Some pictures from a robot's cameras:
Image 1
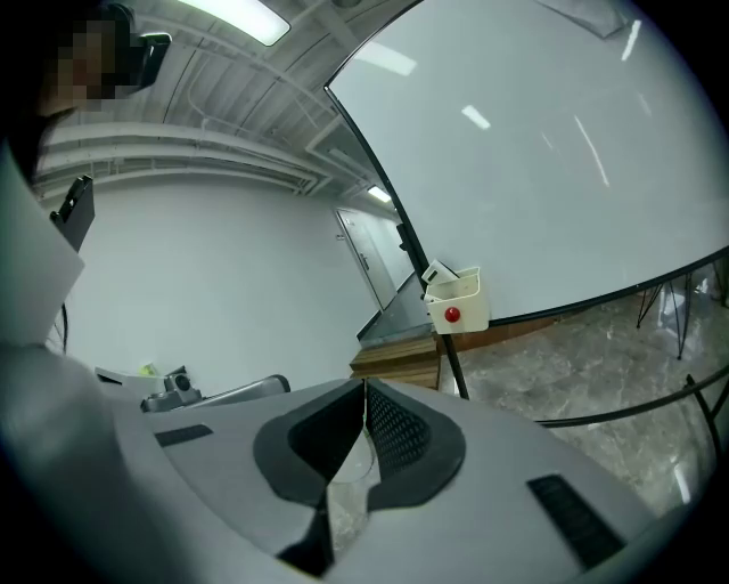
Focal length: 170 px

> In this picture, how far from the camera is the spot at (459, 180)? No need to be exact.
Around 0.3 metres
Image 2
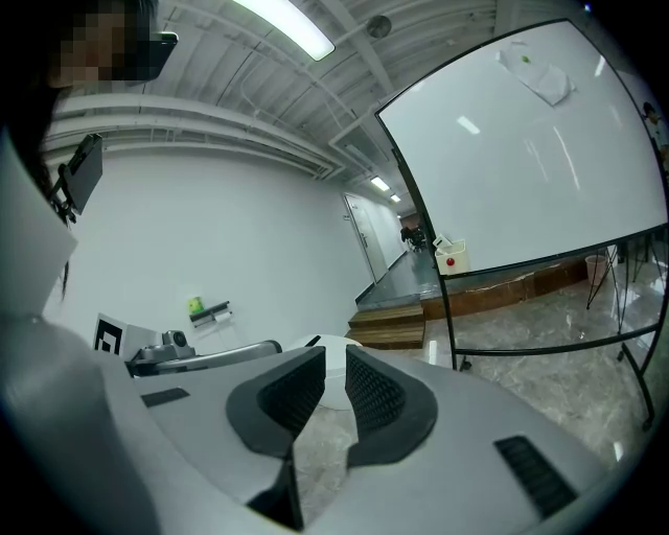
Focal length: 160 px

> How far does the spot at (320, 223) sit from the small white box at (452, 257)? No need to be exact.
Around 2.0 metres
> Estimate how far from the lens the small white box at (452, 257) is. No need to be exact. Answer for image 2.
Around 0.5 metres
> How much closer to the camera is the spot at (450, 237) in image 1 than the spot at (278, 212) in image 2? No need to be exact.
1.4 metres
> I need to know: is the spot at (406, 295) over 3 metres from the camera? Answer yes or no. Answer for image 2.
No
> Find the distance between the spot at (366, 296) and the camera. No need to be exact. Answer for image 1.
Around 2.8 metres
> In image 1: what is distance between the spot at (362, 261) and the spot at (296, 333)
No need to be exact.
Around 1.9 metres
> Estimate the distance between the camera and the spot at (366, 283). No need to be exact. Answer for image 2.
Around 2.9 metres
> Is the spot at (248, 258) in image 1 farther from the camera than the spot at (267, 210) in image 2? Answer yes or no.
No
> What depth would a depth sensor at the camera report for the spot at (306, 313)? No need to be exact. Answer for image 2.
Around 1.7 metres
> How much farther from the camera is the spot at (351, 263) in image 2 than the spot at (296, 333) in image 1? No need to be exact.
1.1 metres
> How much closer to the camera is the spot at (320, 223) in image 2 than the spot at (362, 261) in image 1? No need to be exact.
0.7 metres
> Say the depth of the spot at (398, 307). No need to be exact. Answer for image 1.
Around 2.9 metres
